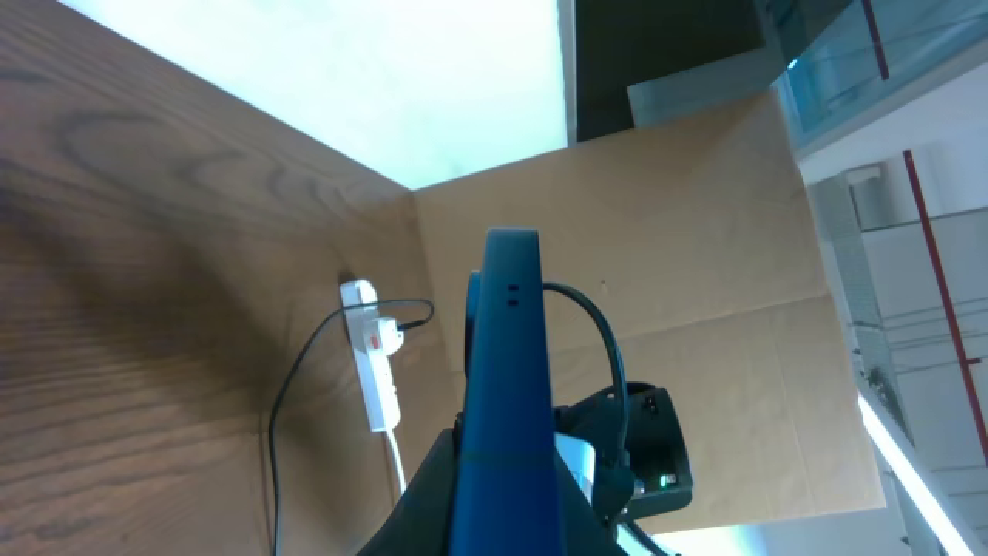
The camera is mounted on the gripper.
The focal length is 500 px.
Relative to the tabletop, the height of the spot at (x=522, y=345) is 29.9 centimeters.
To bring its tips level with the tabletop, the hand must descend 28.8 centimeters.
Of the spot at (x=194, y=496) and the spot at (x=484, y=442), the spot at (x=194, y=496) is lower.
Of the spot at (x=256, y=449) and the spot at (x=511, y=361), the spot at (x=511, y=361) is higher.
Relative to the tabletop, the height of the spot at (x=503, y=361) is 29.5 centimeters.
